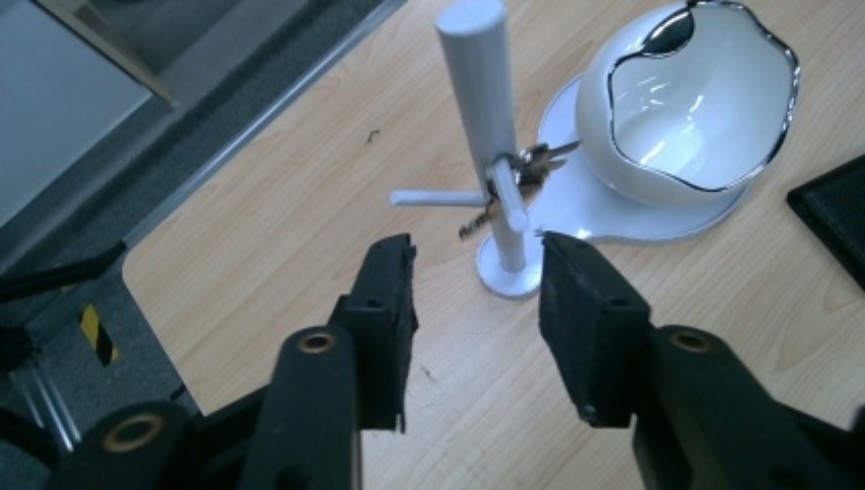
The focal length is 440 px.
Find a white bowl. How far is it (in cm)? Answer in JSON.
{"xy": [686, 105], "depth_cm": 35.0}
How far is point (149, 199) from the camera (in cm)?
125.8
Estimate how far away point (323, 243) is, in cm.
40.8
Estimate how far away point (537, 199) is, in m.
0.36
